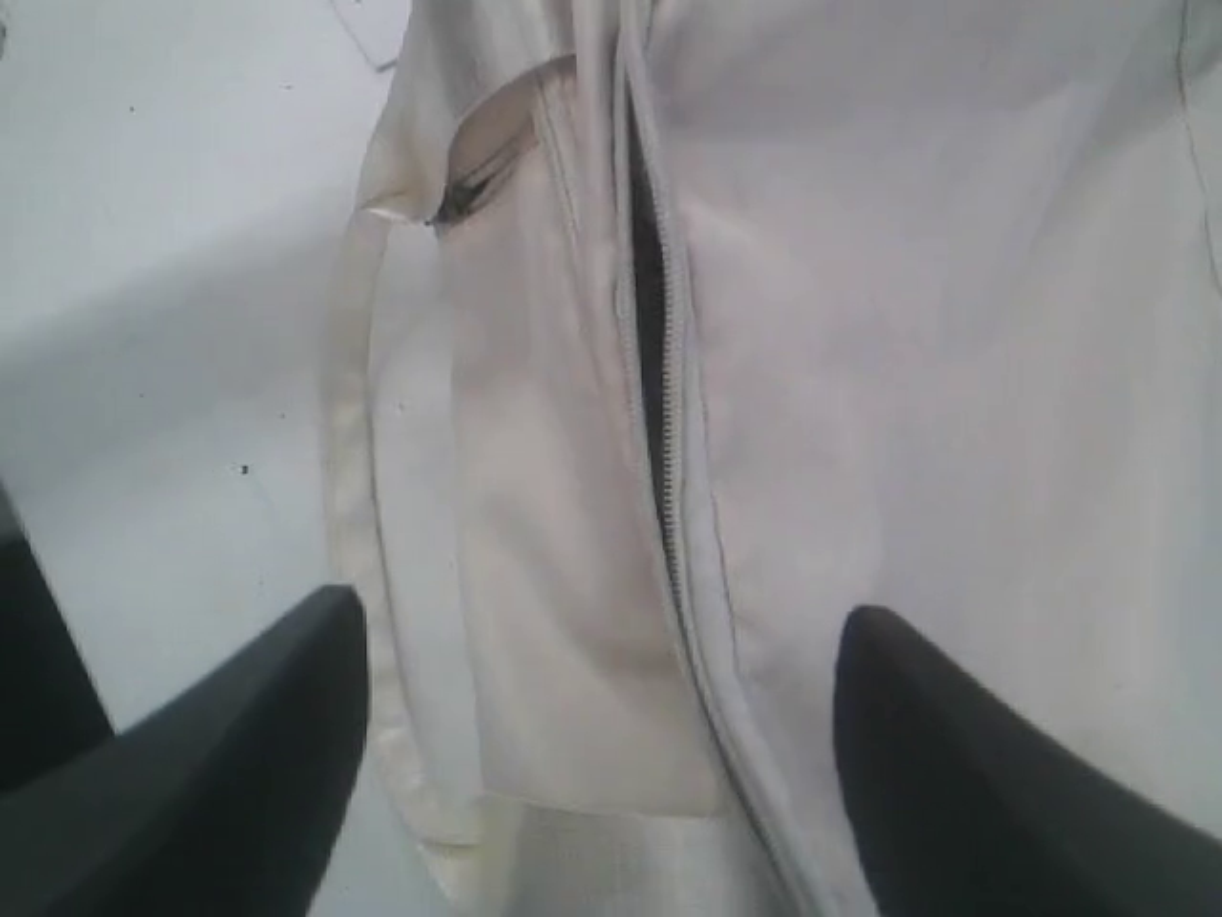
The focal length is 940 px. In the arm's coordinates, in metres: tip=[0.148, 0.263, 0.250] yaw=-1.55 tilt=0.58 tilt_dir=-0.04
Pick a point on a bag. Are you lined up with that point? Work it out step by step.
Bag: pixel (833, 291)
Spot straight below the gripper: (568, 648)
Error right in the picture ≈ 0.072 m
Error up in the picture ≈ 0.104 m
Picture right, in the arm's axes = (cos(yaw), sin(yaw)) = (cos(-1.55), sin(-1.55)) = (0.021, -1.000)
Picture up, in the arm's axes = (-sin(yaw), cos(yaw)) = (1.000, 0.021)
Move = error right × picture right + error up × picture up = 0.072 × (0.021, -1.000) + 0.104 × (1.000, 0.021) = (0.106, -0.070) m
Goal = tip + move = (0.148, 0.263) + (0.106, -0.070) = (0.254, 0.193) m
Length of the move = √(0.106² + (-0.070)²) = 0.127 m
Lined up (within 0.02 m)? 0.127 ≥ 0.02, so no
